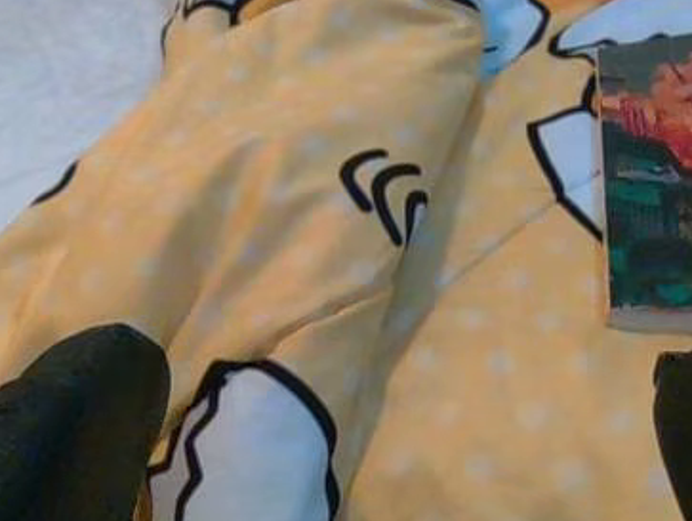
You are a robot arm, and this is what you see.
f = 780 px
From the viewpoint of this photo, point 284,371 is 11.1 inches away.
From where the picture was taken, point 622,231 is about 13.0 inches away.
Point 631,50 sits 16.9 inches from the camera.
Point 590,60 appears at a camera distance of 17.3 inches.
